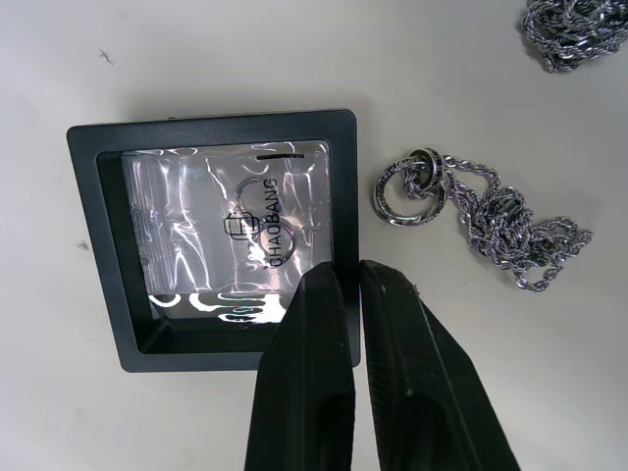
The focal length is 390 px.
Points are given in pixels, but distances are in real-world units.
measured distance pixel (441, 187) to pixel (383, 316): 5 centimeters
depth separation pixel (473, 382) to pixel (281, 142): 3 centimeters
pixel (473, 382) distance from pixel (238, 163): 7 centimeters
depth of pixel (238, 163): 10 centimeters
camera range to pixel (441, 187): 11 centimeters
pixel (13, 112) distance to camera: 12 centimeters
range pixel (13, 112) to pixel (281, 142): 9 centimeters
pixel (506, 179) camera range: 11 centimeters
